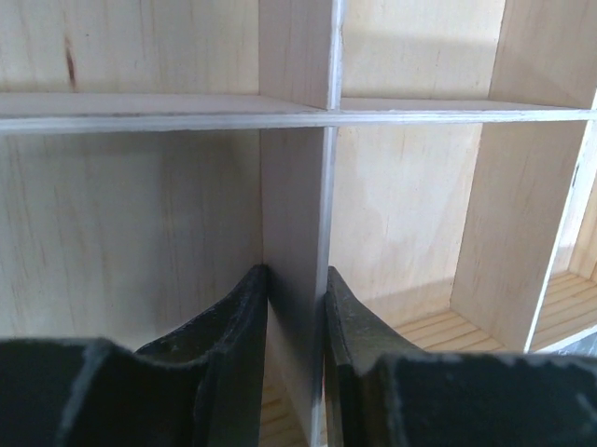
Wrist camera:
**Question:** How far is point column 568, row 140 from where the picture was taken, in millimetres? Reply in plain English.
**Answer:** The camera is 145 millimetres from point column 568, row 140.

**Question:** How far back from the lens is point column 507, row 323, in millimetres? Reply in plain English.
**Answer:** Somewhere near 177 millimetres.

**Question:** Determine whether point column 157, row 163 is positioned farther from the camera than point column 549, row 34. Return a boolean.
**Answer:** False

**Question:** Judging from the image, how far is point column 157, row 163 from point column 366, row 53, in millimetres? Reply in plain English.
**Answer:** Roughly 81 millimetres in a straight line.

**Question:** Point column 366, row 53 closer than point column 437, row 237? Return a boolean.
**Answer:** True

**Question:** What's the length of the vector from point column 549, row 34 to point column 507, row 323, in millimetres? Reply in plain English.
**Answer:** Best guess: 120 millimetres.

**Question:** For the log: distance between point column 437, row 237 and point column 568, row 140, in millimetres? Reply in plain English.
**Answer:** Approximately 66 millimetres.

**Question:** depth from camera for point column 138, row 327
[millimetres] Reply in plain English.
**Answer:** That's 143 millimetres.

